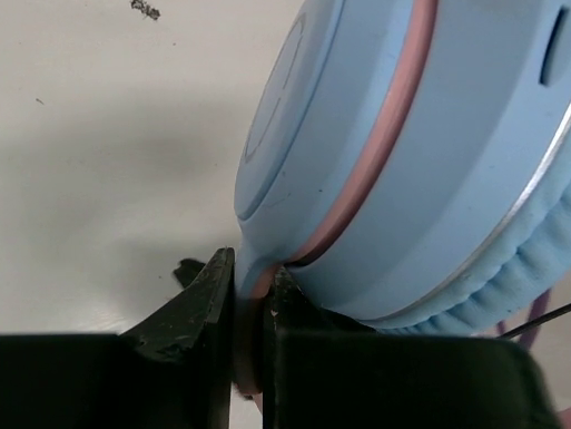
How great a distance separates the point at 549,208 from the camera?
8.9 cm

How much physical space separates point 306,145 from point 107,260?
34.0cm

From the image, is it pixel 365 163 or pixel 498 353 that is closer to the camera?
pixel 498 353

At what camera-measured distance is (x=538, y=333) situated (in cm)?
74.6

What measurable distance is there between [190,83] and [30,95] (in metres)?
0.150

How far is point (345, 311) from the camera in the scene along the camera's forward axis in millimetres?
109

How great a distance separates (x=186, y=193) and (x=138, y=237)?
0.066 m

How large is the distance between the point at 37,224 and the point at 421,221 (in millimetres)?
344

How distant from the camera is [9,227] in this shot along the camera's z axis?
0.332 m

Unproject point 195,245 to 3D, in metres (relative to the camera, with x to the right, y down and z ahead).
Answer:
(-0.094, 0.033, 0.455)

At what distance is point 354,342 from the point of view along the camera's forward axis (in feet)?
0.111

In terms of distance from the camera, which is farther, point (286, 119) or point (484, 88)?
point (286, 119)

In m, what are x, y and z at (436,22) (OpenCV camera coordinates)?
(0.031, -0.039, 0.089)

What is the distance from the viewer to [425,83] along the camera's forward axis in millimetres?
88

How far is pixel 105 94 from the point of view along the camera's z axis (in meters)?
0.375

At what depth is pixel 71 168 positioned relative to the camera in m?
0.361

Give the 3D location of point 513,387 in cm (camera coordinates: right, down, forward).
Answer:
(1.7, 1.3, 3.3)

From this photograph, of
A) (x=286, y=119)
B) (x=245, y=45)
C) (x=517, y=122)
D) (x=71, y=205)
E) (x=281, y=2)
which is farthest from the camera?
(x=281, y=2)

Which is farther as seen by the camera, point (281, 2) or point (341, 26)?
point (281, 2)

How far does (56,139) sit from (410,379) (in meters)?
0.381

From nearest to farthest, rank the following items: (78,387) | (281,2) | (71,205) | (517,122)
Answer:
(78,387) → (517,122) → (71,205) → (281,2)

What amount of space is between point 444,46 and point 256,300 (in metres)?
0.067

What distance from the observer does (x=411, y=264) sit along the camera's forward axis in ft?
0.309
